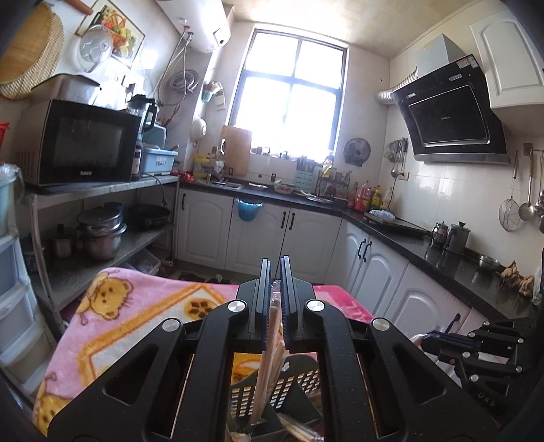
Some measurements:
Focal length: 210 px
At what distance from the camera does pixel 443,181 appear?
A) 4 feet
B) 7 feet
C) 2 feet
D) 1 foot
A
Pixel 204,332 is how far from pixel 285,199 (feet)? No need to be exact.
5 feet
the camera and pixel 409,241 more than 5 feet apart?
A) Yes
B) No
B
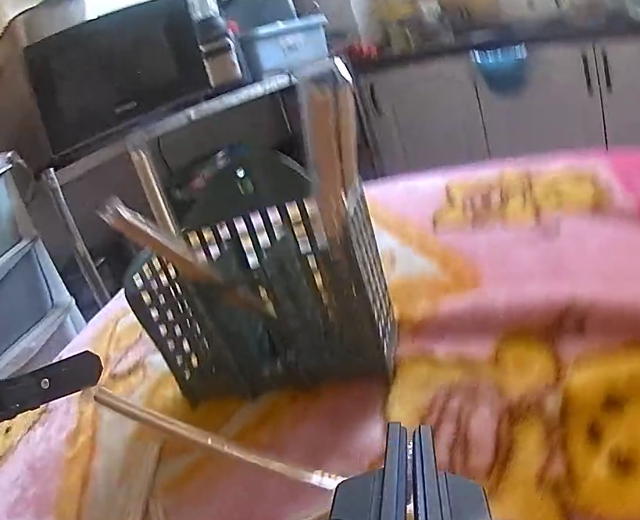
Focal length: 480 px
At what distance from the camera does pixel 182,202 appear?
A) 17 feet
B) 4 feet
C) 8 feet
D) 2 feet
B
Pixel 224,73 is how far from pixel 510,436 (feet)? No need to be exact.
4 feet
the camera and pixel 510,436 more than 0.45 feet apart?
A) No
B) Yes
B
